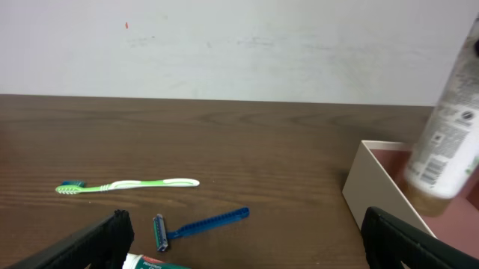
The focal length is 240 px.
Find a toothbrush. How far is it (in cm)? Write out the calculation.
Location: (72, 187)
Edge pixels: (56, 187), (198, 184)
Apparent size = √((198 − 56)² + (187 − 184)²) = 142 px
True size ≈ 19.2 cm
Distance = focal length × true size / apparent size = 240 × 19.2 / 142 = 32.5 cm
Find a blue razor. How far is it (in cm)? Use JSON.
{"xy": [236, 215], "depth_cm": 30.3}
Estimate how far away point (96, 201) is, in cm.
31.6
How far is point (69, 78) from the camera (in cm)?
56.9
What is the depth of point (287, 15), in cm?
52.7
